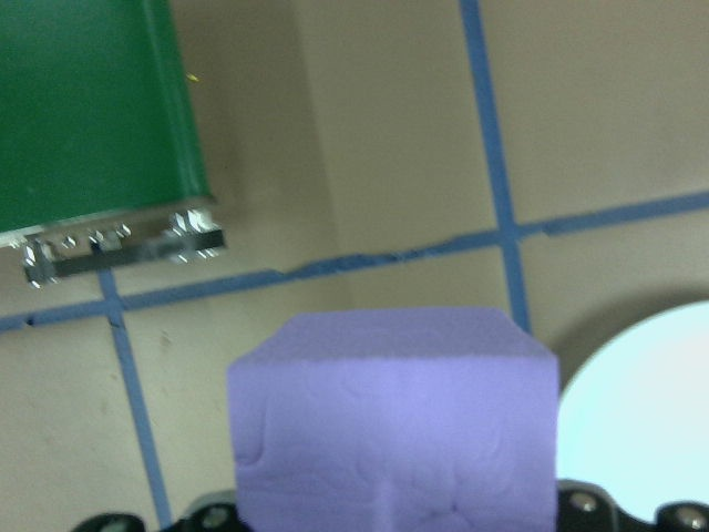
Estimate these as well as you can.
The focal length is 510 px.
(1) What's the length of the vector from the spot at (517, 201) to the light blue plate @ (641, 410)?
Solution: 13.8 cm
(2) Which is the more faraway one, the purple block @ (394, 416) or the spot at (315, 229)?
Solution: The spot at (315, 229)
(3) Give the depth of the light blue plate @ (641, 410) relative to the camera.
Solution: 29.0 cm
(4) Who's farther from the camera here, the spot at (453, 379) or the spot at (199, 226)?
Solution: The spot at (199, 226)
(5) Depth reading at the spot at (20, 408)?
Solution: 33.7 cm
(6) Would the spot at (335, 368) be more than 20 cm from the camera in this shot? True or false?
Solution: False
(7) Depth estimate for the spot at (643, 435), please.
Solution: 29.2 cm
